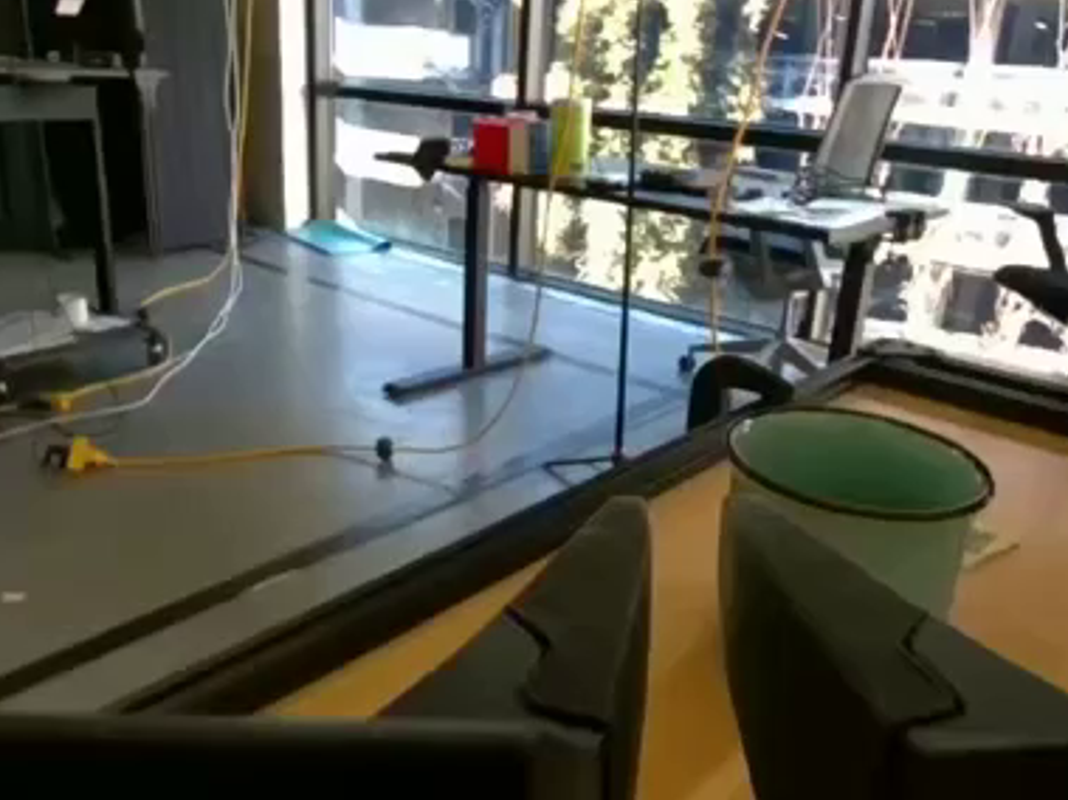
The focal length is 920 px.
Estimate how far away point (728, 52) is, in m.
3.42
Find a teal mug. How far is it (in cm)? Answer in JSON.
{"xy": [852, 522], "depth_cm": 33.8}
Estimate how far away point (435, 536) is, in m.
2.20
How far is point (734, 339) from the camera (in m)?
3.64
